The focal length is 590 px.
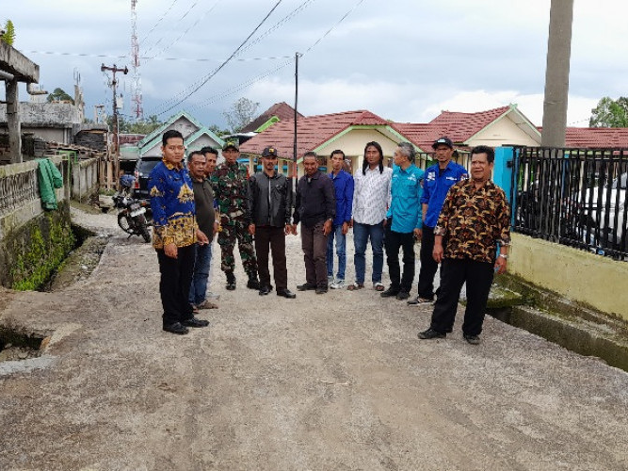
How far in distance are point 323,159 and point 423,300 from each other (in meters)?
13.9

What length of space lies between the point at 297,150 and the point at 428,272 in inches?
548

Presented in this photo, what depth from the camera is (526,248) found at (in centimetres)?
718

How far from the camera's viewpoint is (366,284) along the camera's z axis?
810 centimetres

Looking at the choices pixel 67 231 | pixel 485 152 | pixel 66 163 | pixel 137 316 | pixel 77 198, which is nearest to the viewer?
pixel 485 152

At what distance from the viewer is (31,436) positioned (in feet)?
11.8

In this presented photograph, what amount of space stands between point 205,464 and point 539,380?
276 cm

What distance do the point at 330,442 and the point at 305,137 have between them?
18.5 meters

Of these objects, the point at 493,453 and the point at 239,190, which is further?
the point at 239,190

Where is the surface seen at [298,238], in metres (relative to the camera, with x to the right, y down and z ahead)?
(-0.32, 0.07, 12.57)

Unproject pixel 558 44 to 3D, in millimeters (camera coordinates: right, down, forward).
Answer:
(3119, -2429, 7499)

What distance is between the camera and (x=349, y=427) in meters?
3.79

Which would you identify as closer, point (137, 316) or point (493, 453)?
point (493, 453)

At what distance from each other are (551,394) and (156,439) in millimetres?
2843

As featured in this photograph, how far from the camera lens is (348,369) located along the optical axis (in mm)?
4829

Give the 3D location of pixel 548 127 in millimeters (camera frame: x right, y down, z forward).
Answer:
(3095, -1423, 7773)

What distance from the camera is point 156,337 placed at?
560 cm

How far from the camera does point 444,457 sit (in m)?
3.44

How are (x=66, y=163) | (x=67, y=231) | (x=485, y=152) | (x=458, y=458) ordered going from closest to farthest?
(x=458, y=458)
(x=485, y=152)
(x=67, y=231)
(x=66, y=163)

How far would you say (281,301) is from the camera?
703cm

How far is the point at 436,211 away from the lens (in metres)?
6.52

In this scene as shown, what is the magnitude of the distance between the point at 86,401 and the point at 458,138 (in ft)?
69.0

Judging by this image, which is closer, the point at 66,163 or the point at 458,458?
the point at 458,458
